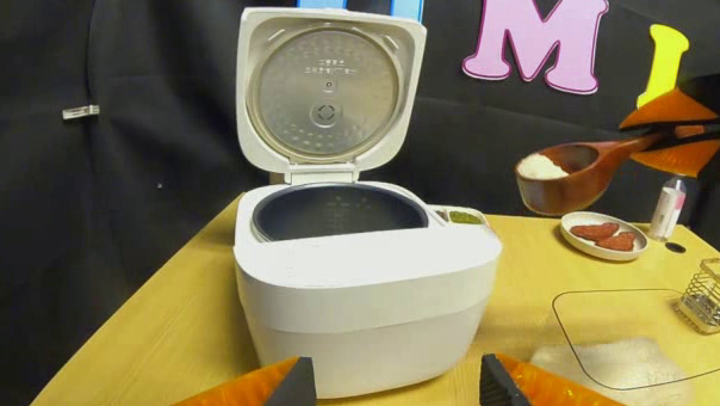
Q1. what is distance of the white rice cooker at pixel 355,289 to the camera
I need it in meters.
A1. 0.265

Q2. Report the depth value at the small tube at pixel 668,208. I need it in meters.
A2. 0.669

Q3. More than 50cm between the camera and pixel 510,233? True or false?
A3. true

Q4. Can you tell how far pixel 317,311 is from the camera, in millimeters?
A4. 268

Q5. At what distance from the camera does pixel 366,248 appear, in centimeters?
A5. 29.5

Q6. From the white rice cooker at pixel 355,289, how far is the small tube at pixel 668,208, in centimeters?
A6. 81.8

